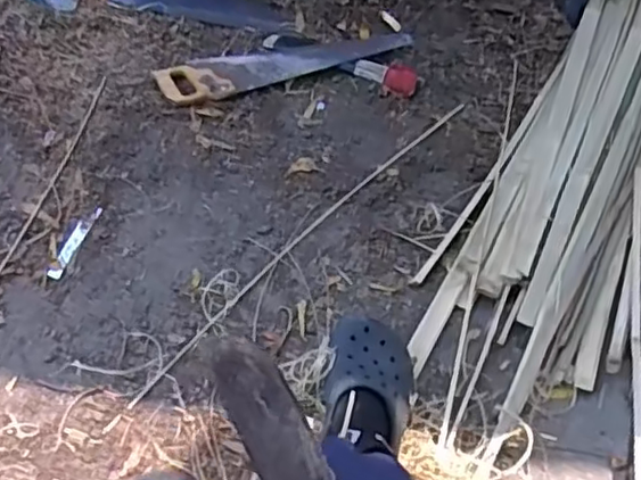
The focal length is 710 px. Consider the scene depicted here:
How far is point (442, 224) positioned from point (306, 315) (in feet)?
0.969

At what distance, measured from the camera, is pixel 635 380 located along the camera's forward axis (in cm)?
102.2

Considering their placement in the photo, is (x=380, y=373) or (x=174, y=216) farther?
(x=174, y=216)

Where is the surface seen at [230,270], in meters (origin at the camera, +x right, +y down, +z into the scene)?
(-0.146, 0.048, 1.147)

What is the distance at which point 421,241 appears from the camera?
3.976 feet

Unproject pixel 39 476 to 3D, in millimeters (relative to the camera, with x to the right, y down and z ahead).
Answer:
(-365, 306, 920)

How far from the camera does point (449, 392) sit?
1018 millimetres

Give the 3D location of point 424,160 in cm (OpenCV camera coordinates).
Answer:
(19.4, -14.9, 133.7)

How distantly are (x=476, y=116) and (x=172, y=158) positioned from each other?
1.948 feet

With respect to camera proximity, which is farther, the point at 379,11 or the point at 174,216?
the point at 379,11

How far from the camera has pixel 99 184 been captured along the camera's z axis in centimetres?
124.3

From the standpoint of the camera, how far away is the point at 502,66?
1447 millimetres

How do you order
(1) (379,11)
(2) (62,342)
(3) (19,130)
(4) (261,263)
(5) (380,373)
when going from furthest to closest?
(1) (379,11)
(3) (19,130)
(4) (261,263)
(2) (62,342)
(5) (380,373)

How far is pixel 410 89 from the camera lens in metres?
1.418

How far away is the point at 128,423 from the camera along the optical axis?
3.175ft

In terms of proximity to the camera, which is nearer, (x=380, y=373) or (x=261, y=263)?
(x=380, y=373)

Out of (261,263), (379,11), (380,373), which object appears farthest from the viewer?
(379,11)

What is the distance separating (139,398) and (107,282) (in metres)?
0.219

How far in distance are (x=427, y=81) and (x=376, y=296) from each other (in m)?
0.513

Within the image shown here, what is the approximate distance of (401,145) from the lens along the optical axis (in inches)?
53.41

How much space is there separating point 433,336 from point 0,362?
2.109 ft

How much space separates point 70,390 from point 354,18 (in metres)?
0.957

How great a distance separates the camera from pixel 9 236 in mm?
1164
